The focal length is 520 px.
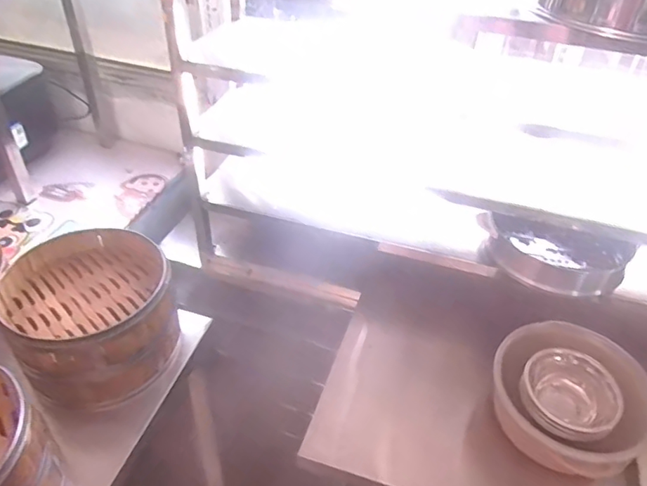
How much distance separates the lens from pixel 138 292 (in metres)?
0.758

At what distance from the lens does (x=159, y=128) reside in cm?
158.4

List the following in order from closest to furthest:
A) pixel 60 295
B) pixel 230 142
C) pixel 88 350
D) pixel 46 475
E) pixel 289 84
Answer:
pixel 46 475
pixel 88 350
pixel 60 295
pixel 230 142
pixel 289 84

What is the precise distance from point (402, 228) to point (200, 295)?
0.611 metres

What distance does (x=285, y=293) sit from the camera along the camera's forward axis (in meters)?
1.276

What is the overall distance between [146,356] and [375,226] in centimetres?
91.9

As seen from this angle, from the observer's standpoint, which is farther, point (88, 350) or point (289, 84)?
point (289, 84)

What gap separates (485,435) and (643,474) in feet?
0.932

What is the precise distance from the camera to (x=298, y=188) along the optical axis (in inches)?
55.37

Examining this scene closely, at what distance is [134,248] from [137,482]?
79.0 cm

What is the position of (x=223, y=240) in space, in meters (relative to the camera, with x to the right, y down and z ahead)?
(-0.285, -0.009, 1.501)

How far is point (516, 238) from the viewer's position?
1.091 m

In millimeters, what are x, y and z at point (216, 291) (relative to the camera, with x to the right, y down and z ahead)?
(-264, 119, 1303)

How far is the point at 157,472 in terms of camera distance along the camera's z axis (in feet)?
4.456

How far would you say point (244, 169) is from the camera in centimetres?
130.9

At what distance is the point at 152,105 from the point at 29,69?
1.057ft

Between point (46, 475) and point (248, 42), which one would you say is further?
point (248, 42)

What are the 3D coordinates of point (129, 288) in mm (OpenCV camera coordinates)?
(-276, 63, 753)

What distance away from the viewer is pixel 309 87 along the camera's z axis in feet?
4.579

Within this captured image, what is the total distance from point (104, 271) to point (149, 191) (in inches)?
24.57

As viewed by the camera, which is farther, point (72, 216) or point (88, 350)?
point (72, 216)

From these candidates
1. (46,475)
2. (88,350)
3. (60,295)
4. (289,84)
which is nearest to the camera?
(46,475)

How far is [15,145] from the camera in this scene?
4.070ft
